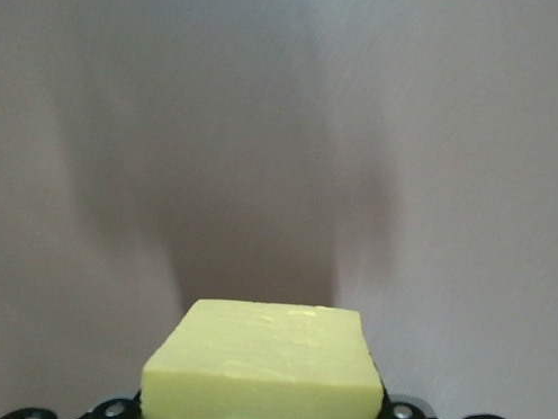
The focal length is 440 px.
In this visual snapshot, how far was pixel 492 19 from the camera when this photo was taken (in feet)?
0.592

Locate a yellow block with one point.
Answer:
(259,393)

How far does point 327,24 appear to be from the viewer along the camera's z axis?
0.615ft

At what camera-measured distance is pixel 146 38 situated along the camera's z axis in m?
0.196

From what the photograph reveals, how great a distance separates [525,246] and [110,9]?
21.1cm

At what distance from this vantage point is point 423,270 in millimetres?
193

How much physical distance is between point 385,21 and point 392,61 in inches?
0.66

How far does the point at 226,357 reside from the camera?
0.373 feet

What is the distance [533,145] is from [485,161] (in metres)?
0.021

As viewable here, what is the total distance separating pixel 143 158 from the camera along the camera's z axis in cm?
20.1

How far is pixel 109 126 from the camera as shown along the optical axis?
201 mm

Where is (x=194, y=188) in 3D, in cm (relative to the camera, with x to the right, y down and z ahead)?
(-3.8, -0.9, 20.0)

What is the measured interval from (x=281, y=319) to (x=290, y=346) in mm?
19

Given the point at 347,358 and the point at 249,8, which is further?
the point at 249,8

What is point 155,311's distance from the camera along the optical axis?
0.208 meters

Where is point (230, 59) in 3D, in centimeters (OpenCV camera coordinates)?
(-2.1, -6.6, 19.3)

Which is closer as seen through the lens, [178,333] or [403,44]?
[178,333]
